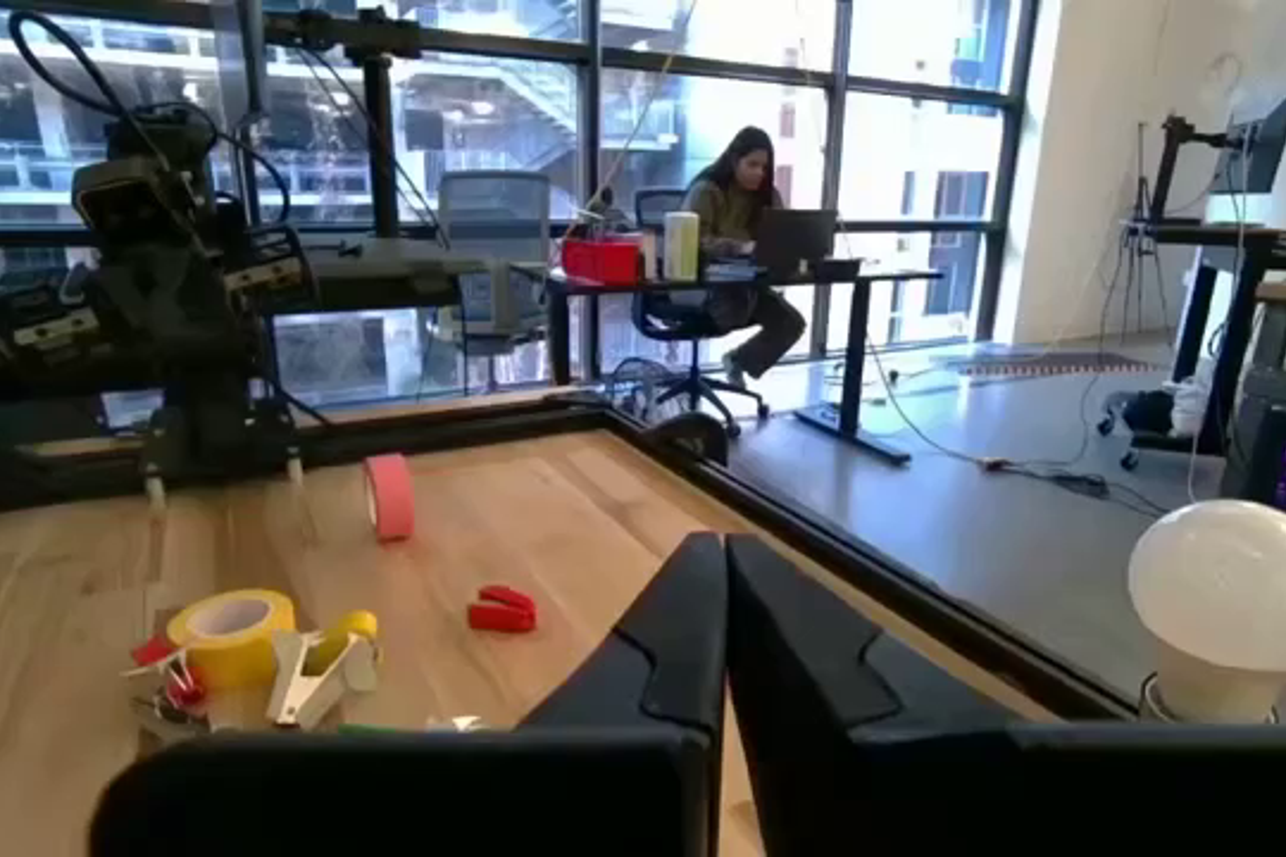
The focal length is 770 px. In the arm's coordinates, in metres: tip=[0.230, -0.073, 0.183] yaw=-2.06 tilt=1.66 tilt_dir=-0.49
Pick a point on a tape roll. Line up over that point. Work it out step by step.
Tape roll: at (227, 622)
Going straight down, the gripper lands: below the picture
Offset right in the picture ≈ -0.254 m
Offset up in the picture ≈ 0.281 m
Picture right, in the arm's axes = (cos(yaw), sin(yaw)) = (cos(-2.06), sin(-2.06)) = (-0.470, -0.883)
Picture up, in the arm's axes = (-sin(yaw), cos(yaw)) = (0.883, -0.470)
Move = offset right * picture right + offset up * picture up = -0.254 * (-0.470, -0.883) + 0.281 * (0.883, -0.470) = (0.368, 0.092) m
Target = tip + move = (0.230, -0.073) + (0.368, 0.092) = (0.598, 0.019) m
Length of the move = sqrt(0.368^2 + 0.092^2) = 0.379 m
Lined up already (within 0.02 m)? 0.379 >= 0.02, so no
